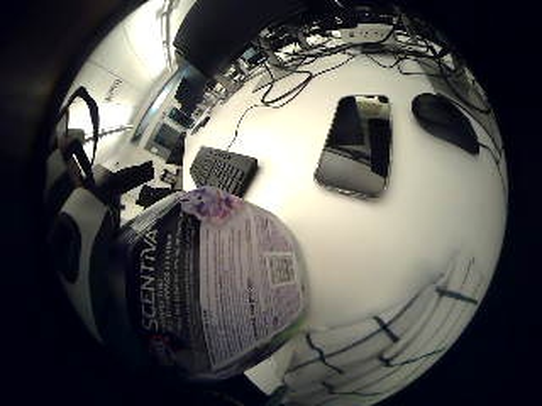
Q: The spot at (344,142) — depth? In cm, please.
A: 12.1 centimetres or so.
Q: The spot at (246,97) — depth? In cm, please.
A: 34.6 centimetres or so.
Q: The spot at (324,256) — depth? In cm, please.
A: 10.2 centimetres or so.
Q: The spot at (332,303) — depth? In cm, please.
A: 8.1 centimetres or so.
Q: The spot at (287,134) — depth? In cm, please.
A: 18.0 centimetres or so.
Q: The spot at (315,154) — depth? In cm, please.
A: 14.0 centimetres or so.
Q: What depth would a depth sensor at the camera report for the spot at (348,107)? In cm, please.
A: Maybe 13.2 centimetres.
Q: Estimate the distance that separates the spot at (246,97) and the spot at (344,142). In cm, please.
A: They're about 38.7 centimetres apart.
